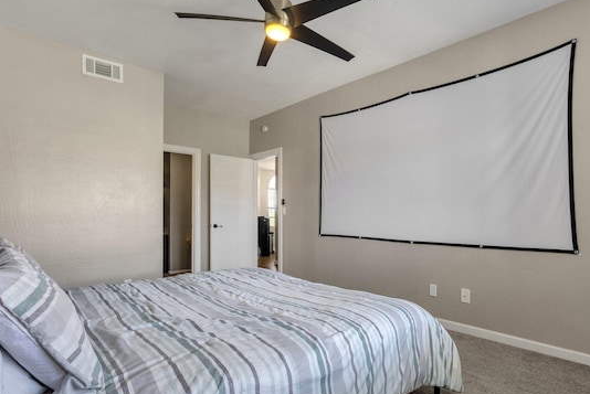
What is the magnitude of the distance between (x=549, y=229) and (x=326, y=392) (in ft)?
7.08

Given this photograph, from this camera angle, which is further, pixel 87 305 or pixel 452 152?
pixel 452 152

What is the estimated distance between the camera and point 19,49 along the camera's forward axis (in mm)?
3108

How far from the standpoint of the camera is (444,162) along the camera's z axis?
2987 mm

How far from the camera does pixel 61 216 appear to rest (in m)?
3.22

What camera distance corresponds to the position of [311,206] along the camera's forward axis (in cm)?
444

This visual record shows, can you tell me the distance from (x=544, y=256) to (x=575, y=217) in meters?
0.35

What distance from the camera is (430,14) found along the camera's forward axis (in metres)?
2.59

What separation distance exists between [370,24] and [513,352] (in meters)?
2.82

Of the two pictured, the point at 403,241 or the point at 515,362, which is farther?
the point at 403,241

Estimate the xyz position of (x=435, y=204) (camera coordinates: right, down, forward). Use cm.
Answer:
(132, 7, 303)

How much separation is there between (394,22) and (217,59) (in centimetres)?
175

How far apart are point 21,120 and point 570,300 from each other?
4635 millimetres

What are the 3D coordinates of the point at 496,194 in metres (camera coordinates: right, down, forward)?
(1.66, -0.02, 2.63)

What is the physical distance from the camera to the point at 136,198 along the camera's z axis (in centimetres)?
363

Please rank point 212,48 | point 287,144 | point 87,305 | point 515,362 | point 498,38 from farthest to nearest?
point 287,144, point 212,48, point 498,38, point 515,362, point 87,305

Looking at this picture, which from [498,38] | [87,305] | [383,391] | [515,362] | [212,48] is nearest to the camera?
[383,391]

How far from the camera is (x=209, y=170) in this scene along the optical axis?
5.10 m

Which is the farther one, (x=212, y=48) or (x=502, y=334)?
(x=212, y=48)

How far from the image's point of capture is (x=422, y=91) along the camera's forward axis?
3.20m

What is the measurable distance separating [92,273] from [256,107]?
2.97 meters

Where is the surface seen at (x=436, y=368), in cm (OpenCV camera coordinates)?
(75, 90, 166)

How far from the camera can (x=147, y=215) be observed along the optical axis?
3684mm
